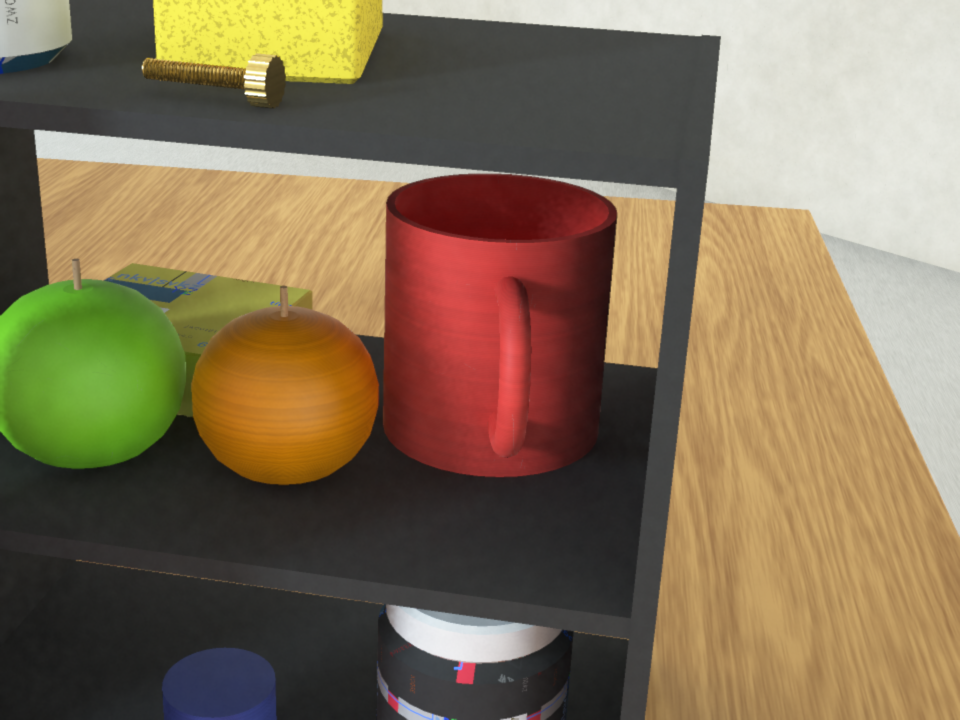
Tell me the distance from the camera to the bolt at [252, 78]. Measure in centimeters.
35.3 cm.
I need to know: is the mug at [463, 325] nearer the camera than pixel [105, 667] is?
Yes.
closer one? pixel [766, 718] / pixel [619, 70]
Pixel [619, 70].
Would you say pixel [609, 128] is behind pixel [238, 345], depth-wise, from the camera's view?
No.
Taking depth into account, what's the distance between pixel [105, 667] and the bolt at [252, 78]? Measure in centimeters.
32.1 cm.
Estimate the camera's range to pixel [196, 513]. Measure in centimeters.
42.9 cm.
